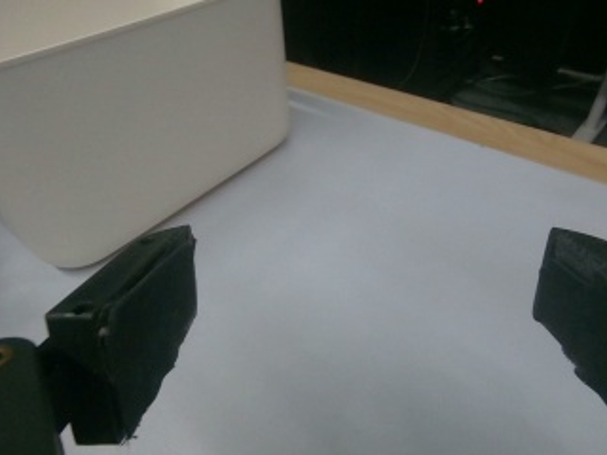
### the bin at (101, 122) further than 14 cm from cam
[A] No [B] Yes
[B] Yes

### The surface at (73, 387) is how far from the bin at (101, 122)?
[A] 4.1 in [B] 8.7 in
[B] 8.7 in

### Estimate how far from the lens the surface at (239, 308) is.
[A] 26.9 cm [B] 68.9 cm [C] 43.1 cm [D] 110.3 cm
[A] 26.9 cm

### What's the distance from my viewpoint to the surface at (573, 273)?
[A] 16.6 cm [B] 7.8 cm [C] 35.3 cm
[B] 7.8 cm

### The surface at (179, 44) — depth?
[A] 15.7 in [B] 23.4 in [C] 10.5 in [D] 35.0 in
[C] 10.5 in

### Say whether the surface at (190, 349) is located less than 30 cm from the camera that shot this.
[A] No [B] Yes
[B] Yes

